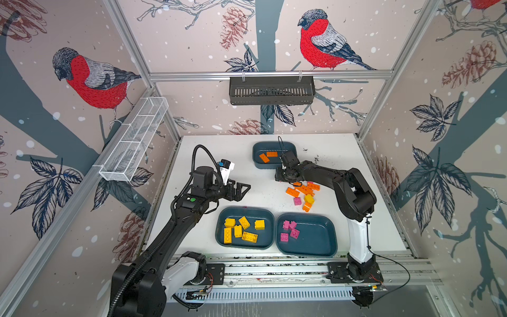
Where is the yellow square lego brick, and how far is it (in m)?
(259, 224), 0.853 m
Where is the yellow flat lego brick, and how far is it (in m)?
(243, 221), 0.877 m
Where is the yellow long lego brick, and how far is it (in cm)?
(227, 231), 85.2 cm
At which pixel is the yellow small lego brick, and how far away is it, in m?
(309, 199), 0.938 m
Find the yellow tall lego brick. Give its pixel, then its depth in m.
(238, 229), 0.839 m
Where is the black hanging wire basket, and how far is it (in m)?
(253, 90), 1.103 m
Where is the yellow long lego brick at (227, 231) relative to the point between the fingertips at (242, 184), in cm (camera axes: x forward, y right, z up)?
5.2, -6.8, -21.9
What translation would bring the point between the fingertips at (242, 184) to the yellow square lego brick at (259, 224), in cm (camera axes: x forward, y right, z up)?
5.3, 7.4, -18.8
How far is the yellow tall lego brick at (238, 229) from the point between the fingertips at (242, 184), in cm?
20.8
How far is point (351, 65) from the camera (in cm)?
95.9
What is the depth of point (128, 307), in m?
0.396
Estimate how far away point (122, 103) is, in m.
0.816
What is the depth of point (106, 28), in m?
0.736
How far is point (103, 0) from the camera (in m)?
0.717
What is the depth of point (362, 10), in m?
1.256
